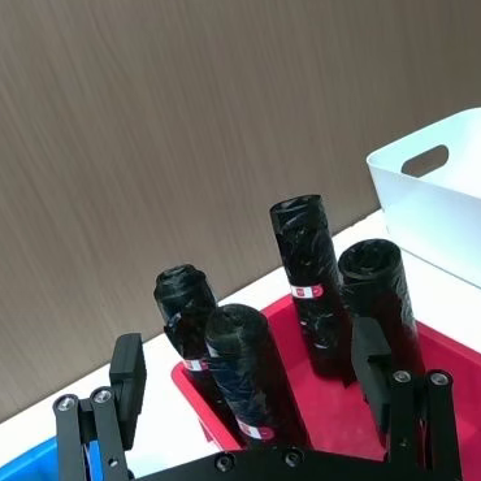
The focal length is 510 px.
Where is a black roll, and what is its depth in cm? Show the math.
Pixel: (246, 364)
Endpoints: (221, 392), (283, 369)
Size in pixels = sqrt((283 - 221)^2 + (392 - 369)^2) = 66 px
Real size: about 4.0 cm
Depth = focal length * real size / size in pixels = 510 * 4.0 / 66 = 30.9 cm
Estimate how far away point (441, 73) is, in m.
0.74
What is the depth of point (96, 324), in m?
0.57
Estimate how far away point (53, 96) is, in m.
0.51
